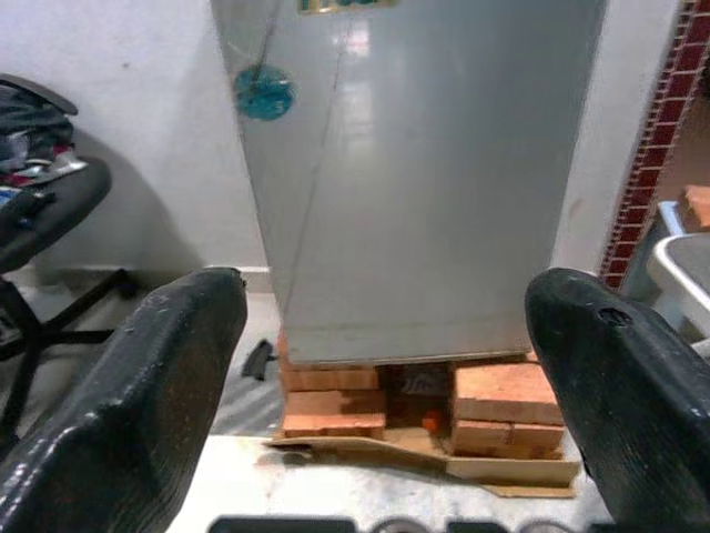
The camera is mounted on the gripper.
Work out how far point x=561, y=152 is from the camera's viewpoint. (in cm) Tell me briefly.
From where the picture was taken, point x=561, y=152 is about 59.4 cm away.
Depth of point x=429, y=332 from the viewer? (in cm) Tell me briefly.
Looking through the camera, point x=429, y=332 is about 78.0 cm away.
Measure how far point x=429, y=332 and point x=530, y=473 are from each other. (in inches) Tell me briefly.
Point x=429, y=332 and point x=530, y=473 are 12.9 in apart.
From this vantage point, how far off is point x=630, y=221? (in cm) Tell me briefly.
Point x=630, y=221 sits 105.5 cm from the camera.
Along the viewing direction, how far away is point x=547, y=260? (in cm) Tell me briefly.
The distance from the camera to point x=547, y=260 is 69.8 cm.
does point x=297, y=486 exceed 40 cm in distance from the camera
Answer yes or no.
yes
